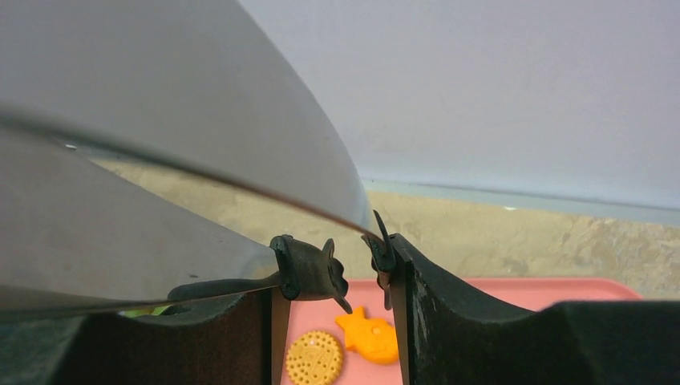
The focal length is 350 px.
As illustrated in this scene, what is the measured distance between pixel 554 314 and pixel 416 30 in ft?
0.975

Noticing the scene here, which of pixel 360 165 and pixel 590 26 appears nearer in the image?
pixel 590 26

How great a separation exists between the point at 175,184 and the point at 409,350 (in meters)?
0.448

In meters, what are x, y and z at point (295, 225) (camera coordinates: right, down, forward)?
(-0.058, 0.030, 0.394)

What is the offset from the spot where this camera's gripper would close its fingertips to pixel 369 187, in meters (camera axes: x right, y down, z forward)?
(0.028, -0.029, 0.263)

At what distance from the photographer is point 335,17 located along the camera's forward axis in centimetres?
30.1

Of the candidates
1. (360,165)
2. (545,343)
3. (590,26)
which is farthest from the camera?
(360,165)

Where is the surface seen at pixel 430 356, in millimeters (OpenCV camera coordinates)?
(18, 34, 74)

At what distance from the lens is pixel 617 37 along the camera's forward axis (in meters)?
0.250

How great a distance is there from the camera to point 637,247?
0.314 m

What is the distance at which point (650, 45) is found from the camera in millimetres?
248

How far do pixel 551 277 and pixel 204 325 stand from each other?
0.332m

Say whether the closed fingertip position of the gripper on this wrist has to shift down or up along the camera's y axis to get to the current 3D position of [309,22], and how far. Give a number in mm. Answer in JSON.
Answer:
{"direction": "up", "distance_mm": 173}

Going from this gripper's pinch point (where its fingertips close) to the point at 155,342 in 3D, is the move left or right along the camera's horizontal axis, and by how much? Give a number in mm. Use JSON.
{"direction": "left", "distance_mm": 23}

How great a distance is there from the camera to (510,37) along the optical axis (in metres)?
0.271

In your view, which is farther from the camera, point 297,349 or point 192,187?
point 192,187

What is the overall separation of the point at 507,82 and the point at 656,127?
130mm

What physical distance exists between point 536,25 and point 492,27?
31 mm

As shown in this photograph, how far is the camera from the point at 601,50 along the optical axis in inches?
10.25

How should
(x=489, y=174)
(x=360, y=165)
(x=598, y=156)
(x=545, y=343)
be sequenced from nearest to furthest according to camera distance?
(x=545, y=343), (x=598, y=156), (x=489, y=174), (x=360, y=165)

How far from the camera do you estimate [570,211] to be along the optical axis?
347mm

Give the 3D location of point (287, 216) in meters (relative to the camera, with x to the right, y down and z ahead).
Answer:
(-0.068, 0.021, 0.404)

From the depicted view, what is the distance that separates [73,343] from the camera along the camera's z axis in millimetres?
31

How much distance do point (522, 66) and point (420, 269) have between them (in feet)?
0.862

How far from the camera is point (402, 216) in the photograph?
0.376 m

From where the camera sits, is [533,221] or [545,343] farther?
[533,221]

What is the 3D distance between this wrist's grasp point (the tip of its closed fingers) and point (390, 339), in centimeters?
17.5
